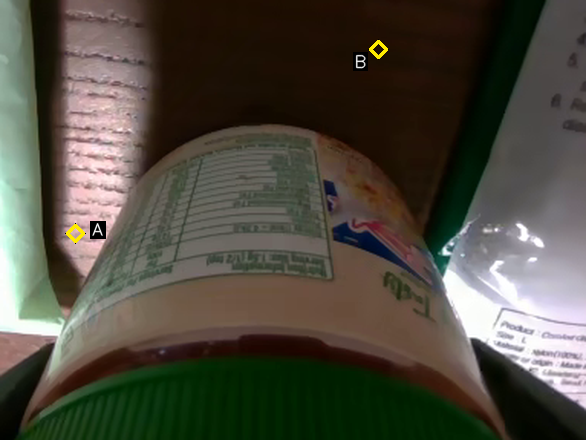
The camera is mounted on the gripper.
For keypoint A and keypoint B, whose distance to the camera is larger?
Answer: keypoint A
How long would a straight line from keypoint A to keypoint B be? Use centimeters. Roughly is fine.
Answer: approx. 8 centimetres
